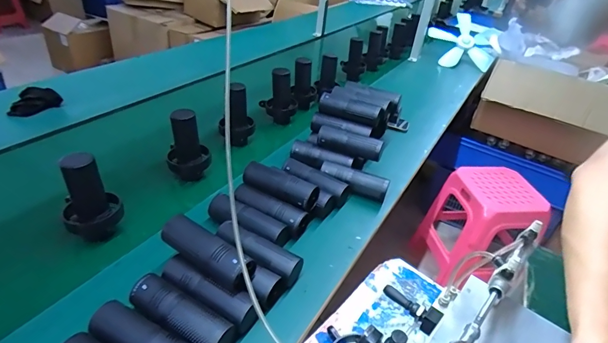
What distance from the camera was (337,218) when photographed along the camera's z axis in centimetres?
81.7

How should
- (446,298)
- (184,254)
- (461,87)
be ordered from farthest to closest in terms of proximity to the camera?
(461,87) > (184,254) > (446,298)

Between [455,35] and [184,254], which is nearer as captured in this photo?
[184,254]

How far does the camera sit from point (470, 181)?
1.481 metres

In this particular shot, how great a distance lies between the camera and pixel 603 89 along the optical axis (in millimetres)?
1432

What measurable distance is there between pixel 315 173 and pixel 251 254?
28.8 cm

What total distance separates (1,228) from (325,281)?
608 millimetres

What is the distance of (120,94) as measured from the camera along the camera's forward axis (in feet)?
3.764

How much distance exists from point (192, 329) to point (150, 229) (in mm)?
339

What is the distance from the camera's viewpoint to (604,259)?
0.363 metres

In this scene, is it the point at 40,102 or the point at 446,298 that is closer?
the point at 446,298

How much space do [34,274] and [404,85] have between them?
1472mm

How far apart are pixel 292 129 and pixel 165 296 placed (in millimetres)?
784

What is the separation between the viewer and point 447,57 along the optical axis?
1883 millimetres

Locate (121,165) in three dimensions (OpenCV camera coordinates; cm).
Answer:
(-41.8, -1.3, 84.7)

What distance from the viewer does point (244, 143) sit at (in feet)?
3.437

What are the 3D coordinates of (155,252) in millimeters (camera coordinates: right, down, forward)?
(-268, 147, 667)

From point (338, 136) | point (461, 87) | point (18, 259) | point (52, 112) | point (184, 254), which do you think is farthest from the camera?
point (461, 87)

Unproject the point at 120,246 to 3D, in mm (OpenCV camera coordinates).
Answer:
(-364, 148, 732)

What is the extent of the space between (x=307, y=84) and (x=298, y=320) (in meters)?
0.840

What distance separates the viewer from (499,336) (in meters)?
0.452

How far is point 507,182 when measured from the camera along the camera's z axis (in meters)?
1.535

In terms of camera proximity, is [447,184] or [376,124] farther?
[447,184]
